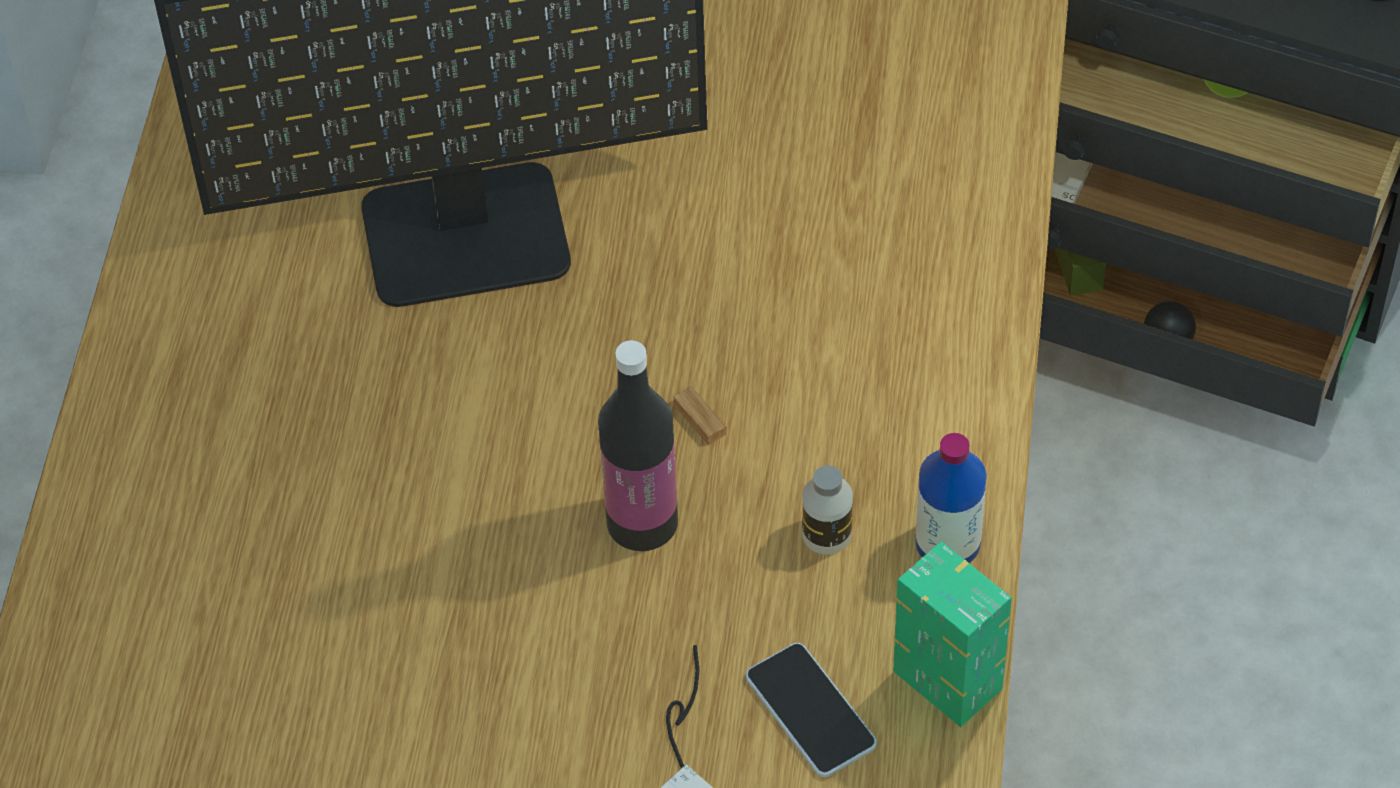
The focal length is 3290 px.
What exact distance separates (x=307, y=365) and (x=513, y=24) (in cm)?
46.0

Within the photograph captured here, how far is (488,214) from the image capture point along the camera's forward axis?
146.39 inches

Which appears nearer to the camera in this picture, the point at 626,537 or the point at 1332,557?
the point at 626,537

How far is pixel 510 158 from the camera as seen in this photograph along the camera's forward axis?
11.858 ft

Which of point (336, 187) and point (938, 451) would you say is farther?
point (336, 187)

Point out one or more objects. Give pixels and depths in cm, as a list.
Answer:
- phone (811, 710): 333.5 cm
- bottle (638, 457): 332.0 cm

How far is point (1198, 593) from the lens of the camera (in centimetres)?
417.1

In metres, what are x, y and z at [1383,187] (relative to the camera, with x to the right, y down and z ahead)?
(0.839, -0.254, 4.041)

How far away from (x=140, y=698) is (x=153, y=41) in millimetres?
1626

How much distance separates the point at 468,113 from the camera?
354.0cm

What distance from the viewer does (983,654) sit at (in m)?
3.25

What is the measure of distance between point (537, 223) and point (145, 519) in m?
0.56

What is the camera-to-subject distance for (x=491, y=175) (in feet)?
12.31

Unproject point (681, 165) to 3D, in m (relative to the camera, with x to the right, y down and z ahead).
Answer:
(-0.021, -0.261, 3.766)

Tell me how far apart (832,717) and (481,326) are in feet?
2.07

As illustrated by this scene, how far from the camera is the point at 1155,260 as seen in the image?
13.629 feet

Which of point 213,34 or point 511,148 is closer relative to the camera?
point 213,34

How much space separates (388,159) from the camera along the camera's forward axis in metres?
3.57
